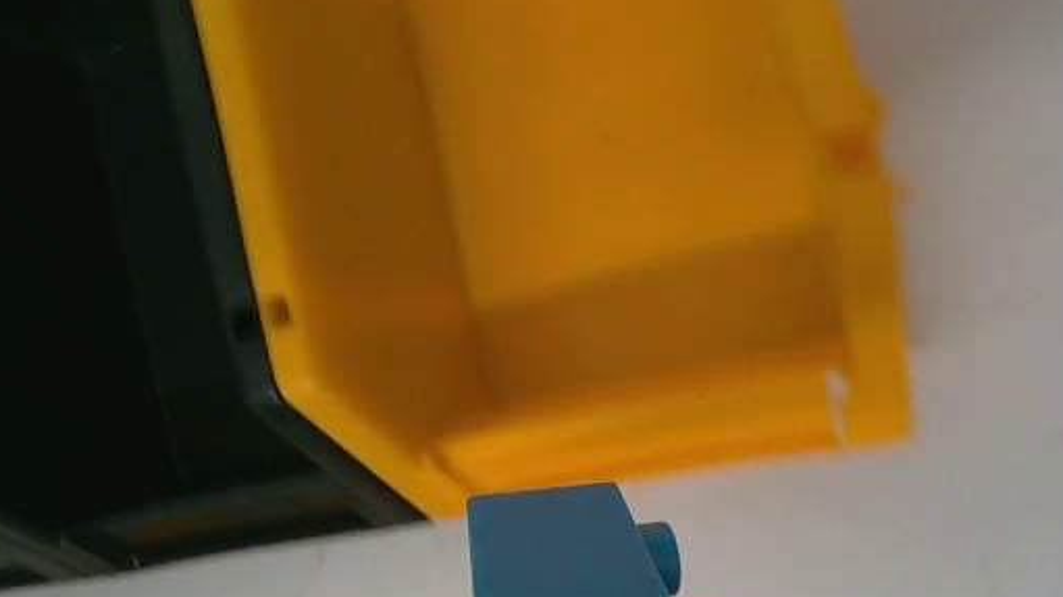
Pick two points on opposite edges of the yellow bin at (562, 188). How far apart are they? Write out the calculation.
True span: about 12.3 cm
Edge pixels: (240, 213), (874, 104)
Span in pixels = sqrt((874 - 240)^2 + (213 - 104)^2) = 643 px
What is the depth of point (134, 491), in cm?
25.7
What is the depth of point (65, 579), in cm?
25.3
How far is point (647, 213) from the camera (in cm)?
21.8
